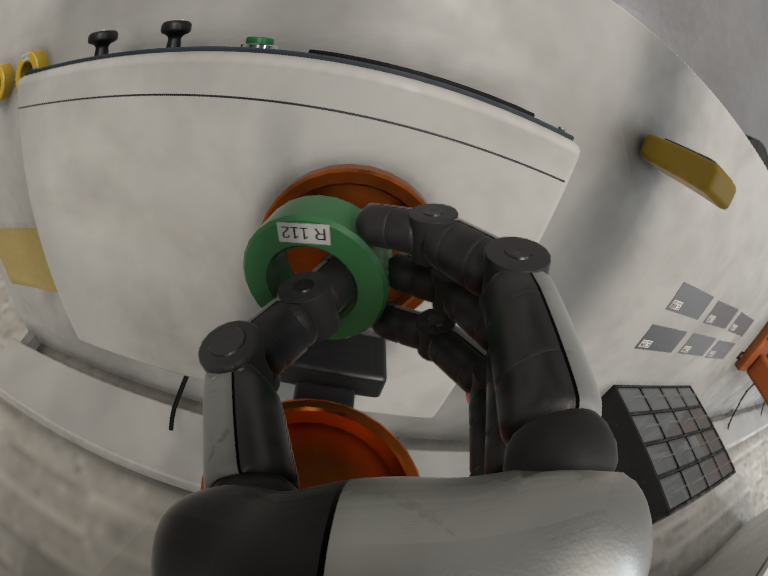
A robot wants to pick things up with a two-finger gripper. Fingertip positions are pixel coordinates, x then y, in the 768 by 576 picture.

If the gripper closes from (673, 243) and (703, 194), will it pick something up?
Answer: No

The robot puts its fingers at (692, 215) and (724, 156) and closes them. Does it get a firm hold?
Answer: Yes

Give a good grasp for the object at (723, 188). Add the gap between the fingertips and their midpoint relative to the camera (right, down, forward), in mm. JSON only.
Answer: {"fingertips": [[690, 199], [711, 156]], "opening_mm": 53, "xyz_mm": [312, -108, 198]}

